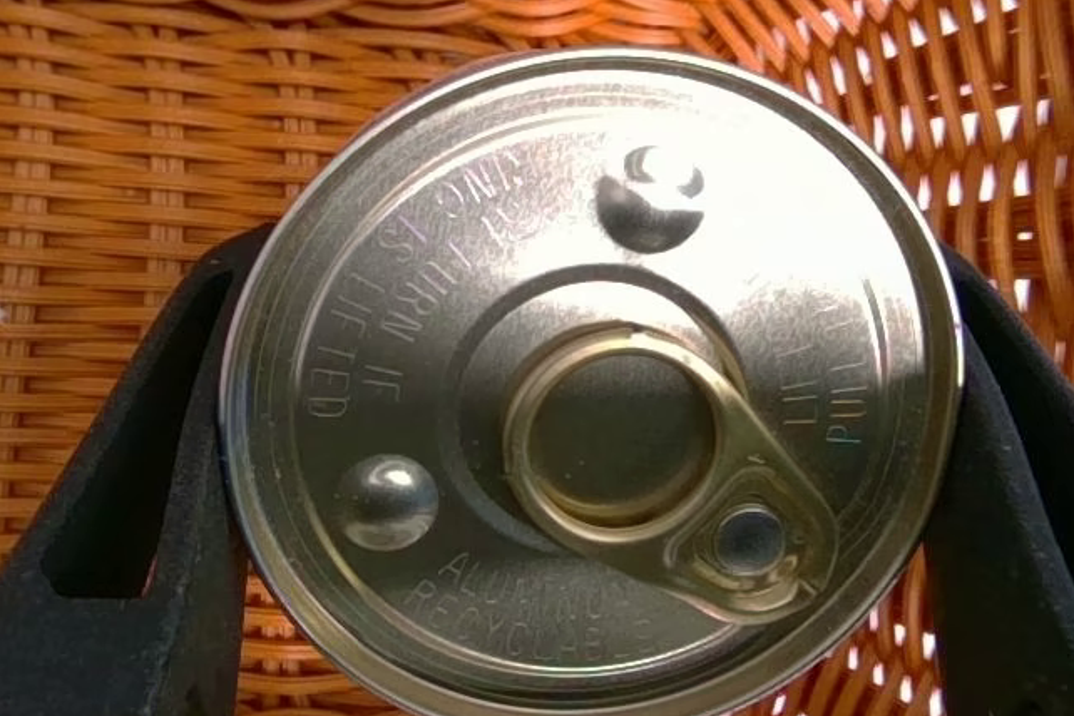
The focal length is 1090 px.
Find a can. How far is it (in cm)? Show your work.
Location: (594, 370)
Edge pixels: (221, 396), (956, 396)
Apparent span = 956 - 221 = 735 px
Real span ≈ 6.6 cm
Distance = focal length * real span / apparent span = 1090 * 6.6 / 735 = 9.8 cm
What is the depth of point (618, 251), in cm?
9.4
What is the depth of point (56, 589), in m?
0.08
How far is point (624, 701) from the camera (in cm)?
10.0
